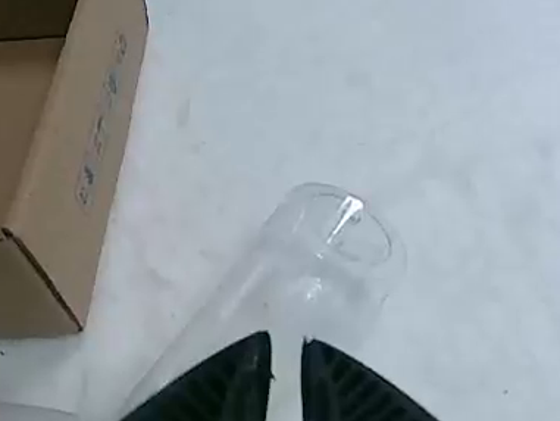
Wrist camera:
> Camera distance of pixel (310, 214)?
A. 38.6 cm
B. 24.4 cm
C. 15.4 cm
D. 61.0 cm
B
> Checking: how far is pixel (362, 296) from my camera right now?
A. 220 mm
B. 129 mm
A
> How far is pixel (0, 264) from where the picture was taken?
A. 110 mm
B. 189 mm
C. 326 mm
B
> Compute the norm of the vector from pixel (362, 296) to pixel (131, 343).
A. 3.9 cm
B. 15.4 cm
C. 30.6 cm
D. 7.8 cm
D
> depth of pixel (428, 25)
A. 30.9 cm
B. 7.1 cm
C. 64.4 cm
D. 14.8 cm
A
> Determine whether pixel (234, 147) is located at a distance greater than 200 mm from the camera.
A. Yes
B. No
A
